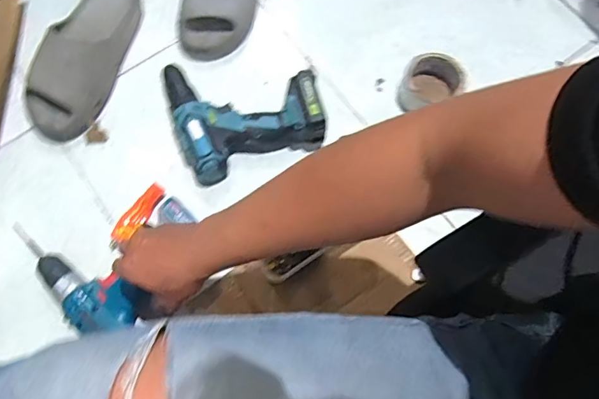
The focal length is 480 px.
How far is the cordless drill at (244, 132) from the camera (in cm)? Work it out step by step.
Edge pixels: (171, 121), (326, 121)
Physical span ≈ 23.1 cm
Span in pixels = 326 - 171 = 155 px
Depth = focal length · physical span / span in pixels = 480 · 23.1 / 155 = 71.5 cm
